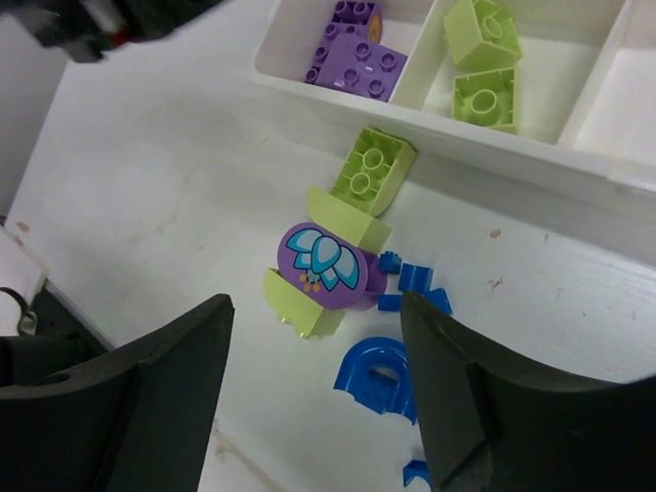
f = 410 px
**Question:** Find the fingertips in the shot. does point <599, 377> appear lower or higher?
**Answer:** Lower.

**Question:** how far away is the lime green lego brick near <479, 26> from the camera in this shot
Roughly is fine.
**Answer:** Approx. 8 in.

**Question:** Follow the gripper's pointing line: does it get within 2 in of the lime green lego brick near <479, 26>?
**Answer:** No.

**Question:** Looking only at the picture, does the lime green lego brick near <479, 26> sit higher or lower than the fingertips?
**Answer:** Higher.

